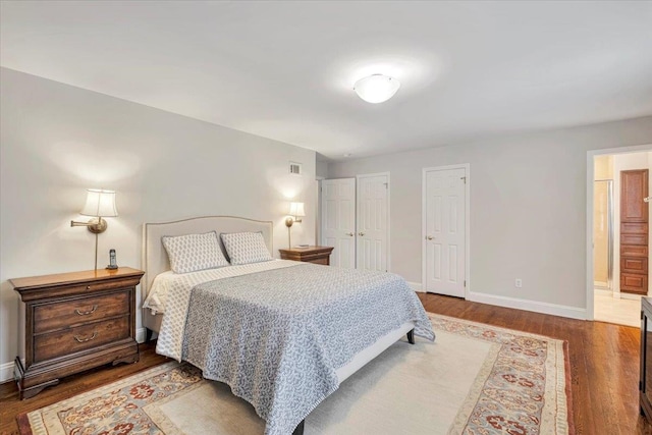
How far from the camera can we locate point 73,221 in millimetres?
2684

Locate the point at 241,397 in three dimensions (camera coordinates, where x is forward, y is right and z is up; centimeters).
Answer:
(191, -52, -112)

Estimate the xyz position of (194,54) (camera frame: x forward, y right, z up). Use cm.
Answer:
(216, -93, 115)

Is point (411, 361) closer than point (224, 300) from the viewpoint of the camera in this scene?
No

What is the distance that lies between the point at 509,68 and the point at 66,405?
12.9 ft

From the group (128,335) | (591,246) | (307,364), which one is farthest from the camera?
(591,246)

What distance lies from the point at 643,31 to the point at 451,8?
1.25 m

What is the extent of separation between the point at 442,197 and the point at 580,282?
6.70 ft

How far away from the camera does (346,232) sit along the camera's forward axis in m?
6.07

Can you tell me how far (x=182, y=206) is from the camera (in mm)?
3463

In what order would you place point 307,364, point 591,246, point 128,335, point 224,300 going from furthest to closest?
point 591,246, point 128,335, point 224,300, point 307,364

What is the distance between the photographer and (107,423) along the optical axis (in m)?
1.86

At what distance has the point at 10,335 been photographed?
7.84 ft

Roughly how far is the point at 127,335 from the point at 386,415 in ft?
7.23

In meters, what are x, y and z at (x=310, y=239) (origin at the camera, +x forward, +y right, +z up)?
(5.21, -0.27, -0.38)

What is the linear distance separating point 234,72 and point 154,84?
2.55ft

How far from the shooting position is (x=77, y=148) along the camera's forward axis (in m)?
2.72

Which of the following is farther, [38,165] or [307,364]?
[38,165]

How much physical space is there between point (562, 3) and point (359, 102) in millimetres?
1702

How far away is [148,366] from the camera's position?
2.59 meters

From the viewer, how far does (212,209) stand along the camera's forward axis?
3.75 m

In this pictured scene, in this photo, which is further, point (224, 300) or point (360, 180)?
point (360, 180)

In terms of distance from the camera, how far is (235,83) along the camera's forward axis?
262cm
